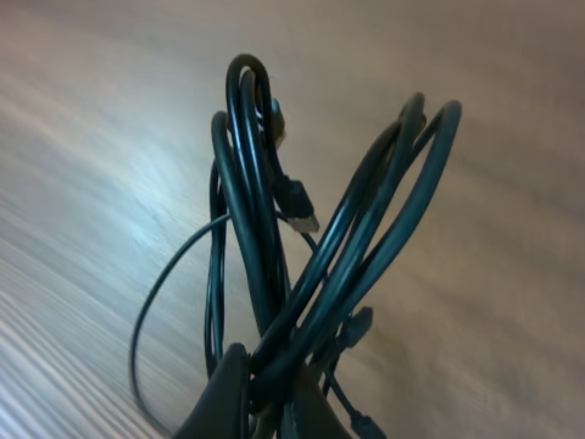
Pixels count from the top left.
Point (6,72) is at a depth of 15.1 inches.
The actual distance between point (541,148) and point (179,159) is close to 11.5 inches.
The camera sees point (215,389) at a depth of 2.7 inches.
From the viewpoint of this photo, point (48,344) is 10.8 inches away.
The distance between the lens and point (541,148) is 12.8 inches.
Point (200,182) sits 12.7 inches from the camera.
